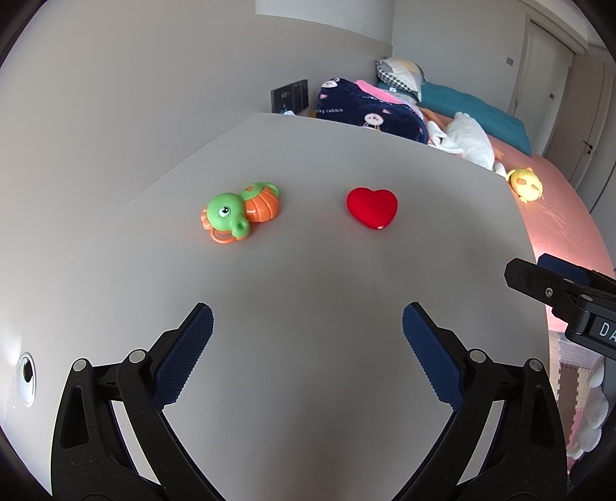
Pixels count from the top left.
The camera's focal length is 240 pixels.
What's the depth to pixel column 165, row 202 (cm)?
23.6 centimetres
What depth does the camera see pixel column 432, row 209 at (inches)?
9.1 inches
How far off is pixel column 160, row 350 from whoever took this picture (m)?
0.068 metres
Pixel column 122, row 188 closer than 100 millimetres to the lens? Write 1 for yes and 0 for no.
0
